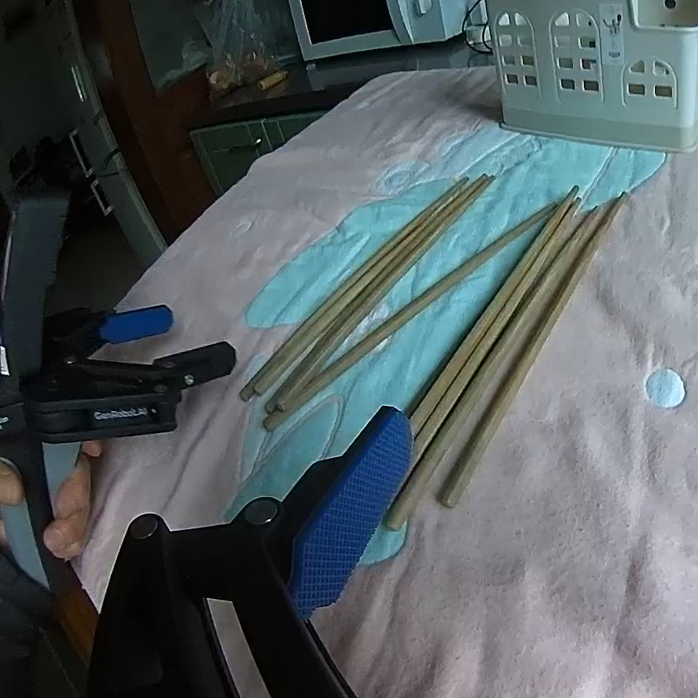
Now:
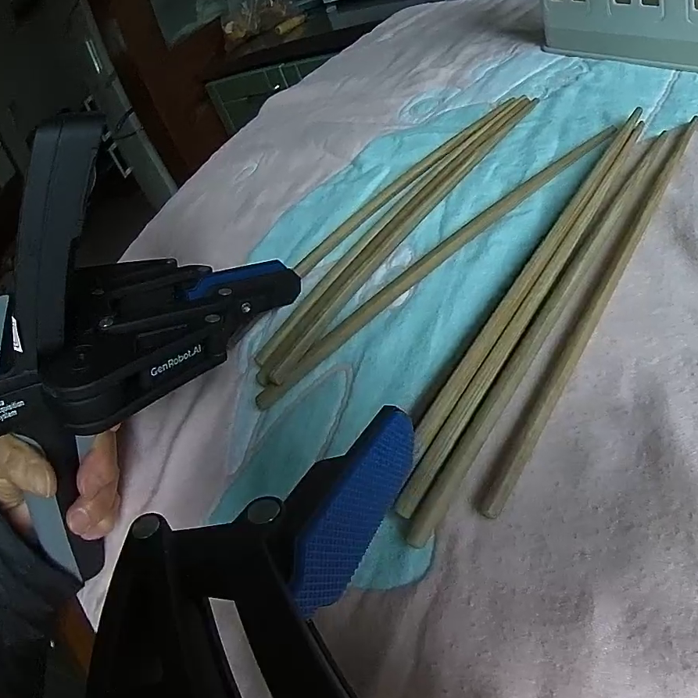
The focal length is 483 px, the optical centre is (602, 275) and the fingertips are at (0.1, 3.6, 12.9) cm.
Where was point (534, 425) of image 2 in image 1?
[482, 439]
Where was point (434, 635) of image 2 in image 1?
[406, 597]
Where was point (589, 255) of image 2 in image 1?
[529, 311]
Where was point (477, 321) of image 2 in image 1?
[441, 362]
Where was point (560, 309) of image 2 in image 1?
[504, 353]
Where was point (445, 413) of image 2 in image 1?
[417, 429]
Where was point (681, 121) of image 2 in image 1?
[612, 196]
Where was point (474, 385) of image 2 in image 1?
[438, 409]
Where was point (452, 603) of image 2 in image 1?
[420, 572]
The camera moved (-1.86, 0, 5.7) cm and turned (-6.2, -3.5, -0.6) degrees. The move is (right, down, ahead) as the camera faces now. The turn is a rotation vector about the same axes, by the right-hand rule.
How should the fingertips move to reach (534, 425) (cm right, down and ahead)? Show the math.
Match in image 1: (482, 439)
Lens distortion: too large to triangulate
Estimated depth ≈ 15.6 cm
Right of the camera ≈ -2.3 cm
Down from the camera ≈ 5.1 cm
Offset = (right, down, depth) − fingertips = (-2.3, 5.1, 15.6) − (0.1, 3.6, 12.9) = (-2.4, 1.5, 2.7) cm
If I closed now, would that point be between the fingertips? no
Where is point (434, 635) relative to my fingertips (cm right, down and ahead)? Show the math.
Match in image 1: (406, 597)
Lens distortion: significant, but it mostly cancels in the depth
Corrected for the turn = (406, 597) rotated by (6.2, 3.5, 0.6) degrees = (448, 519)
Parallax in y = 519 − 635 = -116 px
Pixels from centre = 519 − 275 = 244 px
Depth = (focal length × move down − pixels from centre × move ahead) ÷ parallax = (483 × 0 − 244 × 5.7) ÷ (-116) = (0 − 1390.8) ÷ (-116) = -1390.8 ÷ (-116) = 12.0 cm
Right of the camera ≈ -5.6 cm
Down from the camera ≈ 12.0 cm
Offset = (right, down, depth) − fingertips = (-5.6, 12.0, 12.0) − (0.1, 3.6, 12.9) = (-5.7, 8.4, -0.9) cm
If I closed now, would that point be between the fingertips? no
